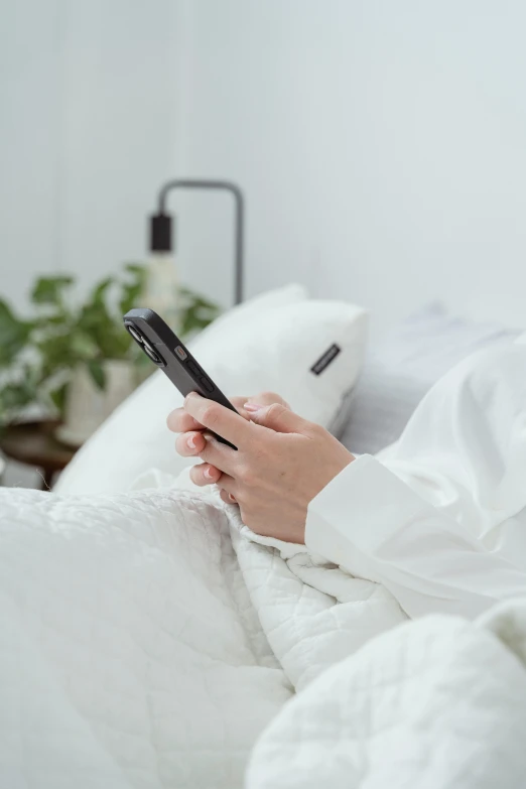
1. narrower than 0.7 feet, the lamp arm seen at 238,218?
Yes.
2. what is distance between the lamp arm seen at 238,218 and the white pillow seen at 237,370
About 2.6 feet.
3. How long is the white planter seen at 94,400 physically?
About 0.6 feet.
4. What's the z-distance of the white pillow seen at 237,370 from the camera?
About 6.2 feet.
